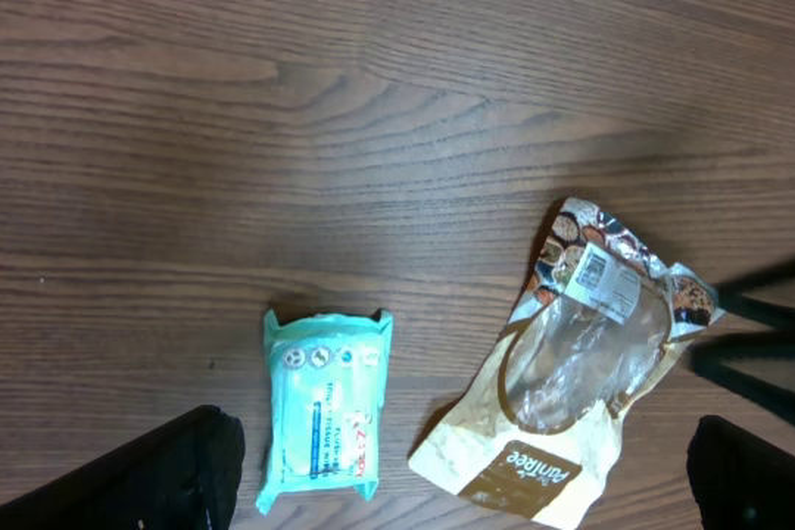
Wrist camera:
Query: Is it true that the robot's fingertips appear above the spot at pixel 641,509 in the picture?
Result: Yep
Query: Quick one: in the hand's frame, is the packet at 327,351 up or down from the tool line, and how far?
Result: 102 millimeters down
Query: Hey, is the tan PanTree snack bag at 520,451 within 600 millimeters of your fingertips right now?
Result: Yep
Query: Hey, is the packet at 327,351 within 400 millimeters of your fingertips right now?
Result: Yep
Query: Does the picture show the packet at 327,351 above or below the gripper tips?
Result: Above
